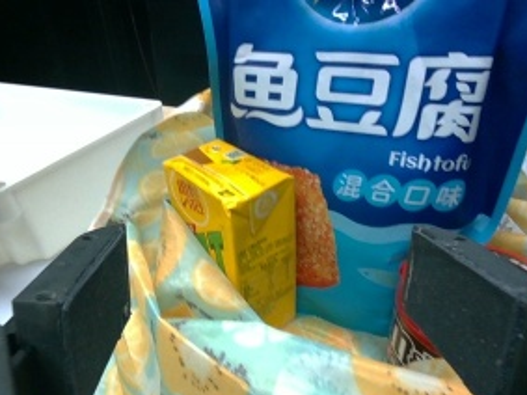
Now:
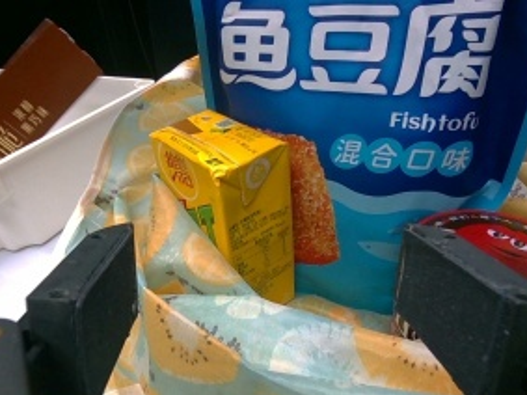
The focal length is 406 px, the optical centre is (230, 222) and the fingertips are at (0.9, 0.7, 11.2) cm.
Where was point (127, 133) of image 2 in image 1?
[140, 160]
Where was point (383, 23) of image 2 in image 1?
[384, 71]
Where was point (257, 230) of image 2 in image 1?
[263, 255]
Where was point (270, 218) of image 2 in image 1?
[276, 245]
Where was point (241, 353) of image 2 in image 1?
[247, 380]
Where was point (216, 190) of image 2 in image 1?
[227, 220]
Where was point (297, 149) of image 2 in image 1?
[301, 181]
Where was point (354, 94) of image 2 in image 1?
[356, 133]
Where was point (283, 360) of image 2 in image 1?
[287, 387]
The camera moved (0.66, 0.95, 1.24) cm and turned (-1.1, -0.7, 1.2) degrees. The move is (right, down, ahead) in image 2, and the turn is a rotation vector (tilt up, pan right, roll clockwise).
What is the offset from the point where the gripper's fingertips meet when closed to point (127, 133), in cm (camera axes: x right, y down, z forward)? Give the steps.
Match in image 1: (140, 160)
Lens distortion: small
Without the rotation = (140, 160) rotated by (1.1, 0.7, -1.2) degrees = (144, 154)
Disparity in y = 154 - 133 = 21 px
Pixels from centre = 154 - 222 = -68 px
Depth = (focal length * move down - pixels from centre * move ahead) / disparity = (406 * 0.95 - (-68) * 1.24) / 21 = (385.7 - (-84.32)) / 21 = 470.02 / 21 = 22.4 cm
Right of the camera = (x - centre x) * depth / focal length = (127 - 230) * 22.4 / 406 = -5.7 cm
Down from the camera = (y - centre y) * depth / focal length = (133 - 222) * 22.4 / 406 = -4.9 cm
Offset = (right, down, depth) - fingertips = (-5.7, -4.9, 22.4) - (0.9, 0.7, 11.2) = (-6.6, -5.6, 11.2) cm
If I closed now, would that point be between the fingertips? no
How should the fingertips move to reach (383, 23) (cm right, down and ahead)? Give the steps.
Match in image 1: (384, 71)
Lens distortion: small
Without the rotation = (384, 71) rotated by (1.1, 0.7, -1.2) degrees = (388, 58)
Disparity in y = 58 - 23 = 35 px
Pixels from centre = 58 - 222 = -164 px
Depth = (focal length * move down - pixels from centre * move ahead) / disparity = (406 * 0.95 - (-164) * 1.24) / 35 = (385.7 - (-203.36)) / 35 = 589.06 / 35 = 16.8 cm
Right of the camera = (x - centre x) * depth / focal length = (383 - 230) * 16.8 / 406 = 6.3 cm
Down from the camera = (y - centre y) * depth / focal length = (23 - 222) * 16.8 / 406 = -8.2 cm
Offset = (right, down, depth) - fingertips = (6.3, -8.2, 16.8) - (0.9, 0.7, 11.2) = (5.4, -8.9, 5.6) cm
If I closed now, would that point be between the fingertips? no
